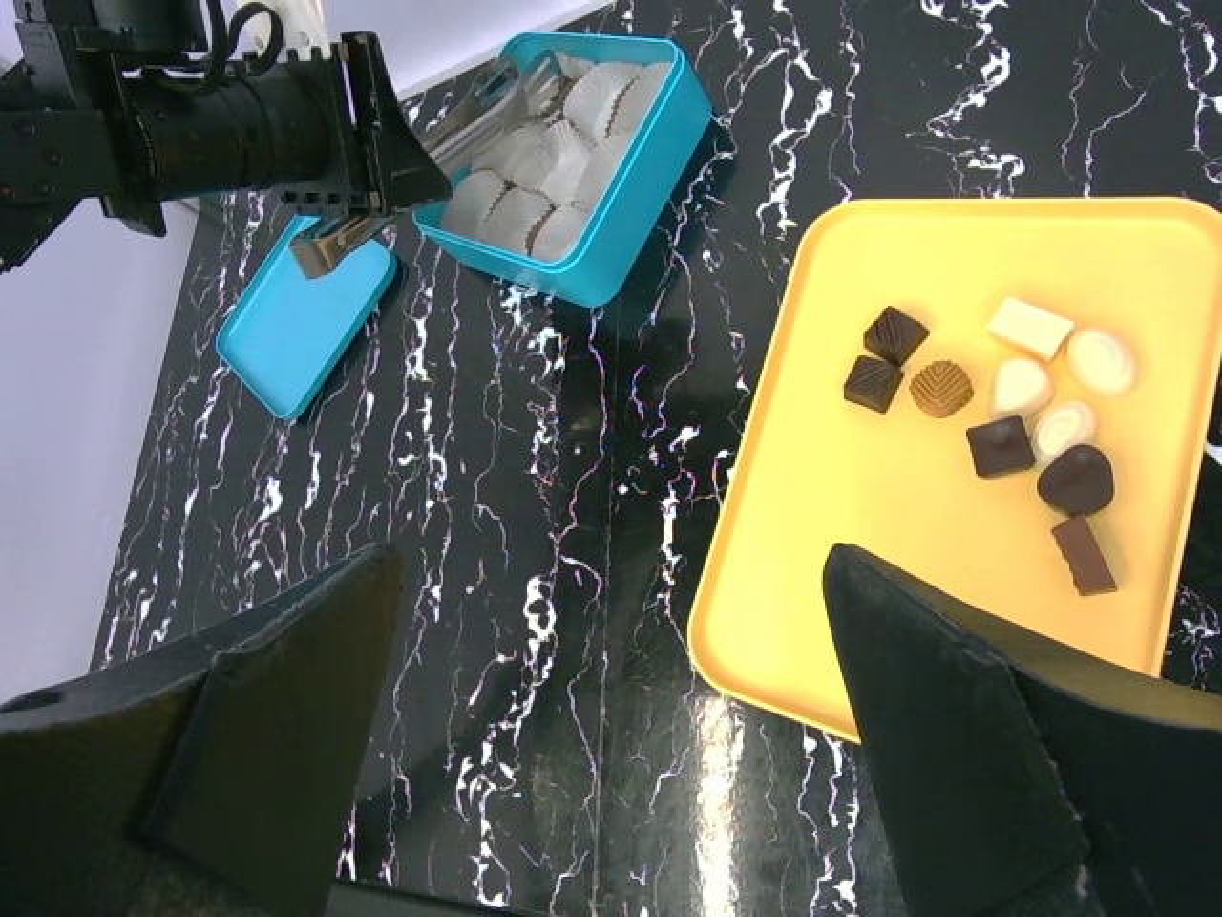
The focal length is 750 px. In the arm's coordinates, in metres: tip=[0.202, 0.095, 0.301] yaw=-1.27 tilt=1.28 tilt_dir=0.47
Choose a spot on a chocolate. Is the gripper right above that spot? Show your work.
Chocolate: at (1001, 444)
Going straight down, the gripper lands at: (891, 677)
Gap right in the picture ≈ 0.071 m
Gap up in the picture ≈ 0.108 m
Picture right, in the arm's axes = (cos(yaw), sin(yaw)) = (cos(-1.27), sin(-1.27)) = (0.296, -0.955)
Picture up, in the arm's axes = (-sin(yaw), cos(yaw)) = (0.955, 0.296)
Move = gap right * picture right + gap up * picture up = 0.071 * (0.296, -0.955) + 0.108 * (0.955, 0.296) = (0.124, -0.036) m
New position = tip + move = (0.202, 0.095) + (0.124, -0.036) = (0.326, 0.059) m
Distance to move = sqrt(0.124^2 + (-0.036)^2) = 0.129 m
Lined up (within 0.02 m)? 0.129 >= 0.02, so no
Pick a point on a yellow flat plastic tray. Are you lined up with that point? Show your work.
Yellow flat plastic tray: at (860, 488)
Going straight down, the gripper lands at: (891, 677)
Gap right in the picture ≈ -0.004 m
Gap up in the picture ≈ 0.103 m
Picture right, in the arm's axes = (cos(yaw), sin(yaw)) = (cos(-1.27), sin(-1.27)) = (0.296, -0.955)
Picture up, in the arm's axes = (-sin(yaw), cos(yaw)) = (0.955, 0.296)
Move = gap right * picture right + gap up * picture up = -0.004 * (0.296, -0.955) + 0.103 * (0.955, 0.296) = (0.097, 0.034) m
New position = tip + move = (0.202, 0.095) + (0.097, 0.034) = (0.299, 0.129) m
Distance to move = sqrt(0.097^2 + 0.034^2) = 0.103 m
Lined up (within 0.02 m)? 0.103 >= 0.02, so no
